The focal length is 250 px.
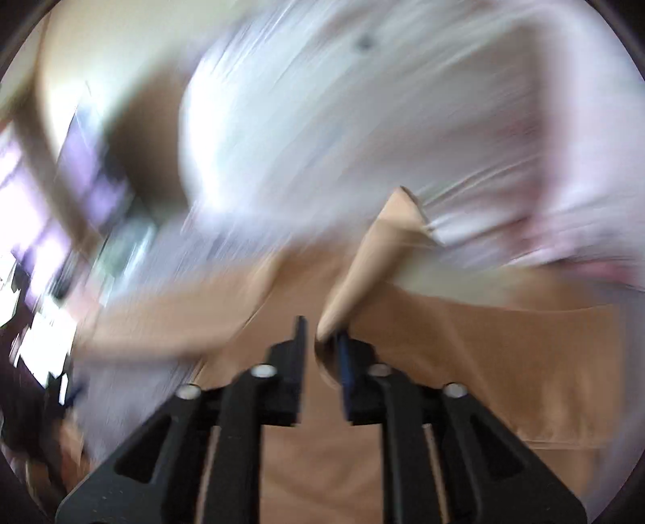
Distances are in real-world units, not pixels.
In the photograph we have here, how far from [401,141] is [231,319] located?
0.762 feet

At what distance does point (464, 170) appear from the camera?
184 millimetres

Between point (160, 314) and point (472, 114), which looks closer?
point (472, 114)

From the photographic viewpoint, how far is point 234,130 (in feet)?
0.80

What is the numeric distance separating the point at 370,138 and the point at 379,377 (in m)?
0.19

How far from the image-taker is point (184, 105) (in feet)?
0.98

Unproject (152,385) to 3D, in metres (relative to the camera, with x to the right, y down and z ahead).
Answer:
(-0.182, 0.132, 0.200)

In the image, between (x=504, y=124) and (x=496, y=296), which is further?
(x=496, y=296)

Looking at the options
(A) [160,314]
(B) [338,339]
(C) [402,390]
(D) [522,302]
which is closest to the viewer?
(C) [402,390]

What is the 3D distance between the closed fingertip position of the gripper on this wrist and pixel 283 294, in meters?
0.13

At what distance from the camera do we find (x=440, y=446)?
2.05 inches

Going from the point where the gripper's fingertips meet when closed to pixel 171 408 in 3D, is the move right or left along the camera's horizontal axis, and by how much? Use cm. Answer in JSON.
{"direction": "left", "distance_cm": 4.7}

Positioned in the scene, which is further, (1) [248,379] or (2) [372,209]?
(2) [372,209]

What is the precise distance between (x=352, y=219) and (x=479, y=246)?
0.14 meters

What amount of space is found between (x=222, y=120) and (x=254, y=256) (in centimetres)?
18.1

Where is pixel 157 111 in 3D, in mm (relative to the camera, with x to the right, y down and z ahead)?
(-440, -412, 467)

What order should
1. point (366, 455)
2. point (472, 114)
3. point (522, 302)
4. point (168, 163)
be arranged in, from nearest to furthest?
point (366, 455)
point (472, 114)
point (522, 302)
point (168, 163)

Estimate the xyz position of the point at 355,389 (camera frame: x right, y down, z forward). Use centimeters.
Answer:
(1.2, 4.1, 7.3)

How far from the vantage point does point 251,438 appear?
1.92 inches

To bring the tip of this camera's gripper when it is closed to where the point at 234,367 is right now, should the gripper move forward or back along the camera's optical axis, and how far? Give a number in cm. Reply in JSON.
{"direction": "forward", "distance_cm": 5.9}

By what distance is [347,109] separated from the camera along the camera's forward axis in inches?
7.40

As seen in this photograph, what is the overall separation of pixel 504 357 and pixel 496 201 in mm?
142

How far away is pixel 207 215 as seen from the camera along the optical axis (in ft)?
1.29

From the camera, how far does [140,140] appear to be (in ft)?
1.73

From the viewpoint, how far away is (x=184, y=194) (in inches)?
26.78

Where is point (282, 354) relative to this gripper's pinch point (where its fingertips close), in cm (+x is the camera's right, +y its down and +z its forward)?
(-1.6, -0.2, -3.9)

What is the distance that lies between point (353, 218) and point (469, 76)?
0.607 feet
